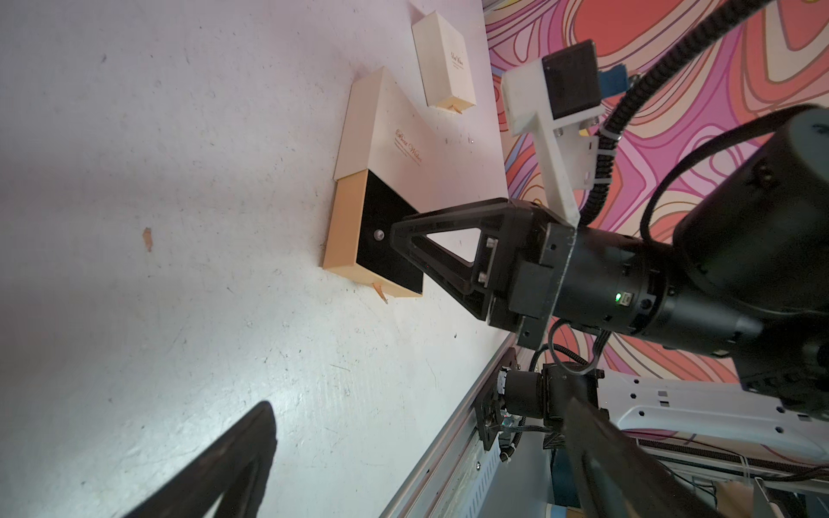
| the box seen at [438, 40] position wrt fingertips (m) | right by 0.03; up by 0.15; forward by 0.36 |
